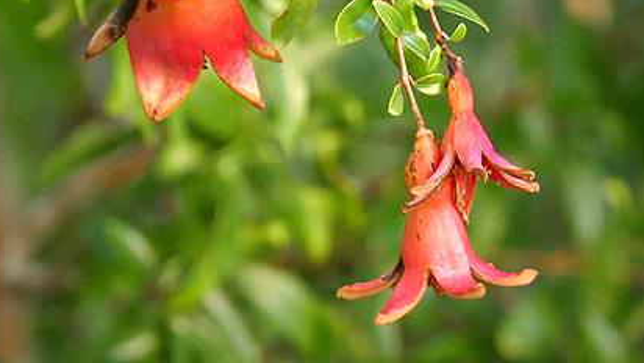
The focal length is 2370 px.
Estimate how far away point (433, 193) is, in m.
0.522
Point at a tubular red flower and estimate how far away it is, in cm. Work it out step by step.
Location: (433, 247)
Edge pixels: (408, 312), (432, 132)
Span in pixels = √((432 - 408)² + (312 - 132)²) = 182 px
Physical span ≈ 4.0 cm
Distance from the camera = focal length · physical span / span in pixels = 2370 · 4.0 / 182 = 52.1 cm
